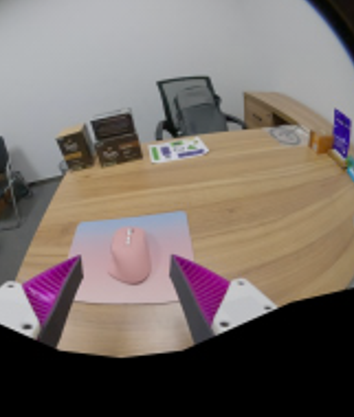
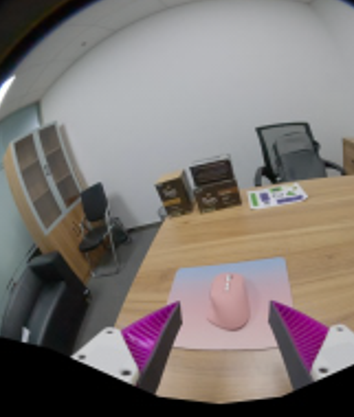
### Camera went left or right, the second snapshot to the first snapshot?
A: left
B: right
B

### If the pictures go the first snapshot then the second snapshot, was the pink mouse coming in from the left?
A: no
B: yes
B

